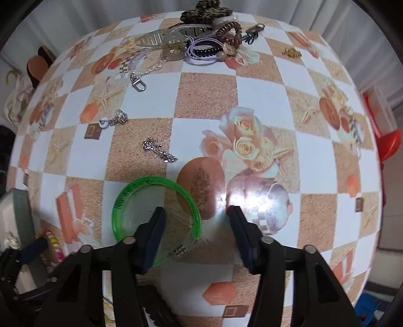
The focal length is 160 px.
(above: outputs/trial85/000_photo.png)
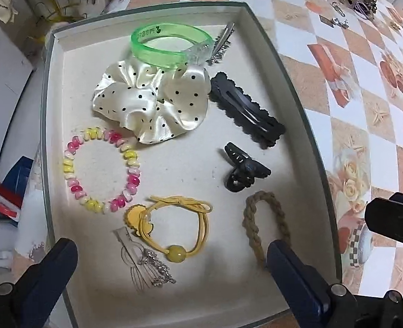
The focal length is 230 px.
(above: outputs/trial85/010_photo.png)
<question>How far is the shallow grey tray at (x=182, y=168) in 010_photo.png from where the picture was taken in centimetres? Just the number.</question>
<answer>18.1</answer>
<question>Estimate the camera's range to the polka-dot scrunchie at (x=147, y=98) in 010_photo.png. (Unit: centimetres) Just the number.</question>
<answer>15.2</answer>
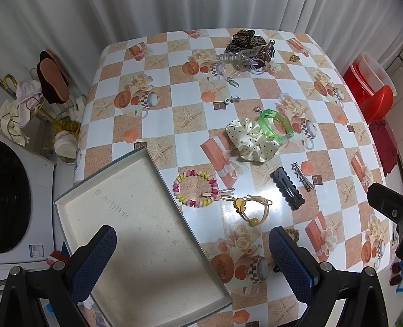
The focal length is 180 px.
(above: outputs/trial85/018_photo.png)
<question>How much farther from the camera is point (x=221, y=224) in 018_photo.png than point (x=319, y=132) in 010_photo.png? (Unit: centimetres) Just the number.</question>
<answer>3.7</answer>
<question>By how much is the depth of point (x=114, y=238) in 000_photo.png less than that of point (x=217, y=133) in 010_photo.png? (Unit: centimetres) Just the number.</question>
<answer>7.1</answer>
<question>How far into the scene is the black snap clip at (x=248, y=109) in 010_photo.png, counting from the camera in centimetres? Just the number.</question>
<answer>19.9</answer>
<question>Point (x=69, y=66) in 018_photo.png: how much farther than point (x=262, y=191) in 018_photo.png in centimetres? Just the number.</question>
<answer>27.3</answer>
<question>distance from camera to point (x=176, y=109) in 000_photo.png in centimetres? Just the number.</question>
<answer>14.4</answer>
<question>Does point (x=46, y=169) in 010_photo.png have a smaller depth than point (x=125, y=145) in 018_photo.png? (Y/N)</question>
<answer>Y</answer>
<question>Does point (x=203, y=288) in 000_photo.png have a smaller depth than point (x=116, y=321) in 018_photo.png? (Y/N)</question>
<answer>Y</answer>
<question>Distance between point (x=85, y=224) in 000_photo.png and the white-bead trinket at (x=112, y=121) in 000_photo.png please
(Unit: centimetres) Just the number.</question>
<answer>11.5</answer>
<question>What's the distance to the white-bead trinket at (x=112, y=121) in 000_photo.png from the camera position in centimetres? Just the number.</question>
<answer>14.3</answer>
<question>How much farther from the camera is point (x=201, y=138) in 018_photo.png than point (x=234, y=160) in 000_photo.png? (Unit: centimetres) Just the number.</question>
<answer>15.9</answer>
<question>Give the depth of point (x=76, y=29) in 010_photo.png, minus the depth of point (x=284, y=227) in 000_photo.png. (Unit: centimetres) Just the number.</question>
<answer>5.8</answer>
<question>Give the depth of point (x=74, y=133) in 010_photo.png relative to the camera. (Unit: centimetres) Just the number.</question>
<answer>17.8</answer>
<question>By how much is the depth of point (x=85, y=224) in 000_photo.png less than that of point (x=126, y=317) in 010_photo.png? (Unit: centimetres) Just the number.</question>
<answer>2.4</answer>
